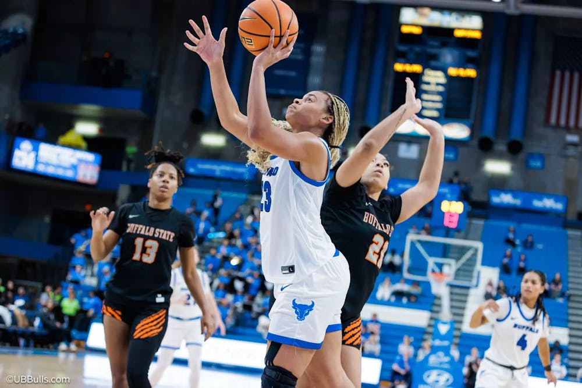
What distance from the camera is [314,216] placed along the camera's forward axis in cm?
383

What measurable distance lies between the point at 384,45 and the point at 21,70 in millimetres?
13828

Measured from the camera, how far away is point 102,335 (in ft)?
53.2

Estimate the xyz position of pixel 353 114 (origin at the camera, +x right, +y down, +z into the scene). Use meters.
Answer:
(2.44, -3.09, 29.83)

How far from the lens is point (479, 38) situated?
28469mm

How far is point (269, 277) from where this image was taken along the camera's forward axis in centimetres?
386

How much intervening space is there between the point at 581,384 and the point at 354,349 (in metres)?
9.77

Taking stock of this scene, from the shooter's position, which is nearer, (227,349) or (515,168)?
(227,349)

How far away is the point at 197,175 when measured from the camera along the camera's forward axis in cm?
2859

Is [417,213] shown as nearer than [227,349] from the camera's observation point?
No

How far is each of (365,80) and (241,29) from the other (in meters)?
25.9

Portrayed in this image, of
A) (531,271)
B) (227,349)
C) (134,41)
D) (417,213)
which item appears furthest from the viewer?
(134,41)

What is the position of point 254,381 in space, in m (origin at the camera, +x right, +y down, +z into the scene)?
(-0.64, 3.28, 13.37)

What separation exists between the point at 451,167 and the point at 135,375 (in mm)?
24811

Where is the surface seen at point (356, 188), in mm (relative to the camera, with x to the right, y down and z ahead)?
(399, -35, 4652)

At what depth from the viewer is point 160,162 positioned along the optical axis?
609cm

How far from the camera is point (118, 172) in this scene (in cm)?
2812

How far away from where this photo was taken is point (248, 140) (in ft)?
14.0

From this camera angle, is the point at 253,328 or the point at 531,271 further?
the point at 253,328

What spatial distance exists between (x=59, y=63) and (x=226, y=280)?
14193mm

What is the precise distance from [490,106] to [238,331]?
50.1 feet

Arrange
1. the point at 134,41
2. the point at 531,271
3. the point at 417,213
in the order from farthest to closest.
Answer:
the point at 134,41 > the point at 417,213 > the point at 531,271

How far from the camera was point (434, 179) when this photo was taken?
511 centimetres
